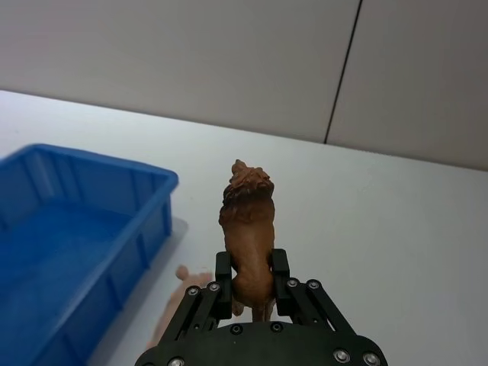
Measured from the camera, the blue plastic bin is 32.3 centimeters away.
